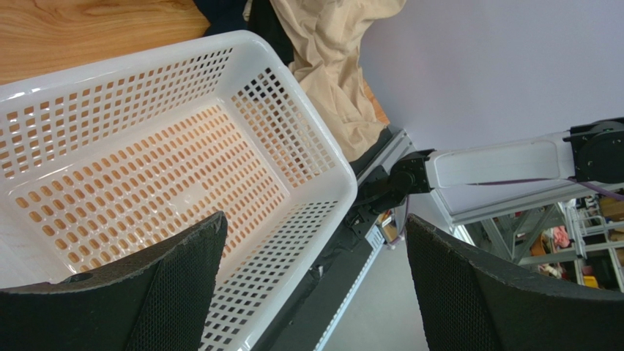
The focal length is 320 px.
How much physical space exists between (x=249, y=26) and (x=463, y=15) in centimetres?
47.4

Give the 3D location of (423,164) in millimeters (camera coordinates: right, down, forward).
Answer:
(177, -24, 524)

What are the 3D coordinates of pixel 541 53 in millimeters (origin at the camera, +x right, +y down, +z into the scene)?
(456, -256, 636)

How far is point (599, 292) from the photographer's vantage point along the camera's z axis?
0.056 metres

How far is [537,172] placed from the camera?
1.420 ft

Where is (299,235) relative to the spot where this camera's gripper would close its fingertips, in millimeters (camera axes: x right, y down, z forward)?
(-21, 53, 244)

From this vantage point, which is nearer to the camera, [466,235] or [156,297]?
[156,297]

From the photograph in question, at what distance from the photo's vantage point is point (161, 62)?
30.3cm

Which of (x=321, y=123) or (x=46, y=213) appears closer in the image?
(x=46, y=213)

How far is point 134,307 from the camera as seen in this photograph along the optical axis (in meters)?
0.074

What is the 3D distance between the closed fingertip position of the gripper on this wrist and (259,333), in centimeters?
18.4

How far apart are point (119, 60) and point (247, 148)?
0.712 feet

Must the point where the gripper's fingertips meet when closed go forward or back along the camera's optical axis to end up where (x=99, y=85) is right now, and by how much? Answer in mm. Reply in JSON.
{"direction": "forward", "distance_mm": 113}

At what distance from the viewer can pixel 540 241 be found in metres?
3.382

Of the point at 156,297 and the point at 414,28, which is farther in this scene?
the point at 414,28

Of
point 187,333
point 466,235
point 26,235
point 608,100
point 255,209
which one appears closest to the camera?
point 187,333

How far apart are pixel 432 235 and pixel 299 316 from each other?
371 millimetres

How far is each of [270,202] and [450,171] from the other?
0.290 meters

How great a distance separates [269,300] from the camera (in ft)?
0.993

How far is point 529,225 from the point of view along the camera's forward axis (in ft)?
10.280

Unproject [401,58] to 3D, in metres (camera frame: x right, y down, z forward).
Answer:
(0.208, -0.297, 0.775)

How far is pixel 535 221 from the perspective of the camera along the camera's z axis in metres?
3.097

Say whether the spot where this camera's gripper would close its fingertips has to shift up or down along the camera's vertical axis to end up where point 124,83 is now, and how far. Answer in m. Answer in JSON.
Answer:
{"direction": "up", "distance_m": 0.105}

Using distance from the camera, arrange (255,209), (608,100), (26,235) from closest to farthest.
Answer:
(26,235), (255,209), (608,100)

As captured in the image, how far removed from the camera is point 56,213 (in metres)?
0.287

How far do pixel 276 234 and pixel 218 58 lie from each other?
233 millimetres

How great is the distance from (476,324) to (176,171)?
14.55 inches
